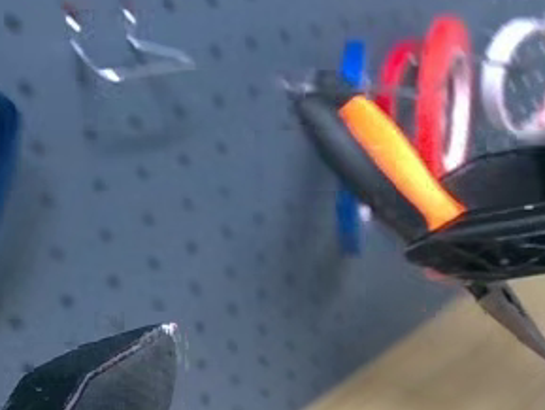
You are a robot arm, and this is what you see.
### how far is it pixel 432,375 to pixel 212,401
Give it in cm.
Roughly 16.3 centimetres.

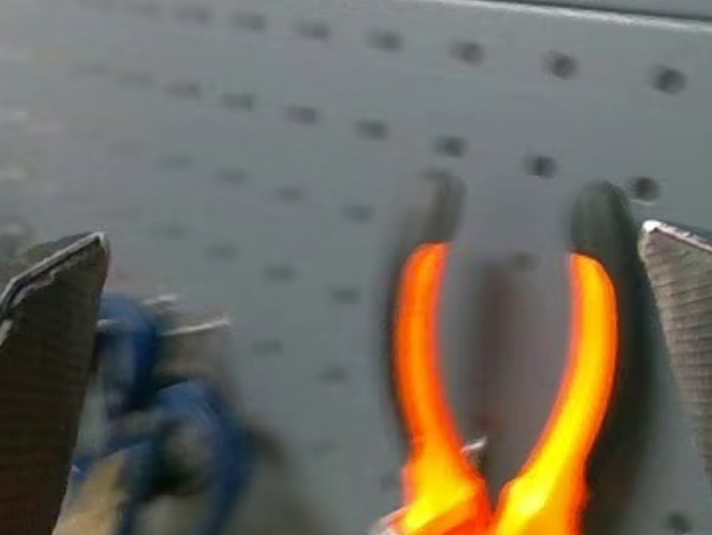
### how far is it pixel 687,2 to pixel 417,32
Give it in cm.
Roughly 7.0 centimetres.

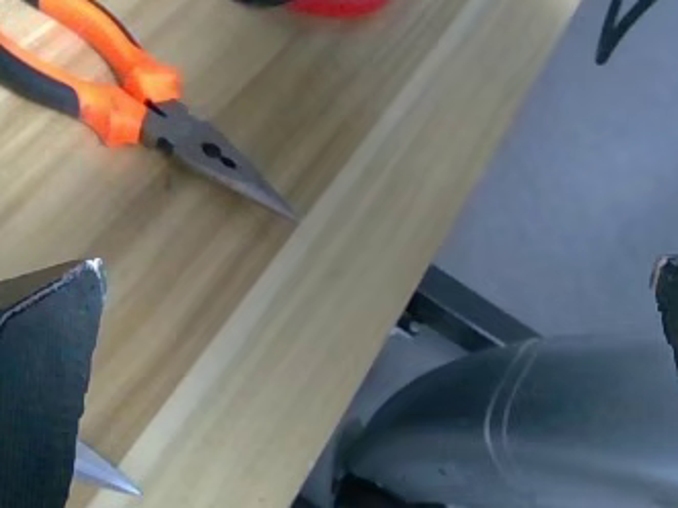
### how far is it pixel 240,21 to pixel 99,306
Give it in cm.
Roughly 30.2 centimetres.

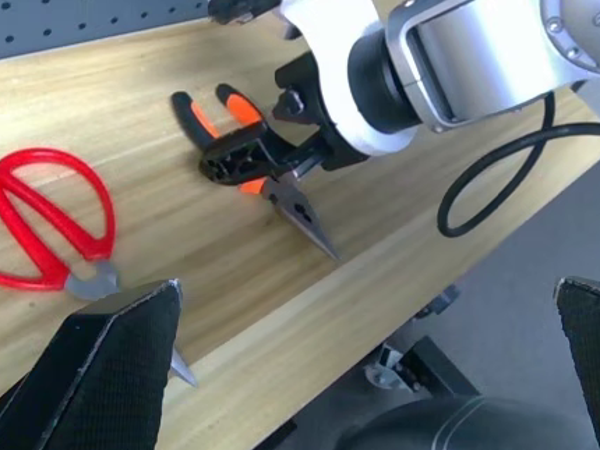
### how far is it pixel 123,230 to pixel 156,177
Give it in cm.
Roughly 4.6 centimetres.

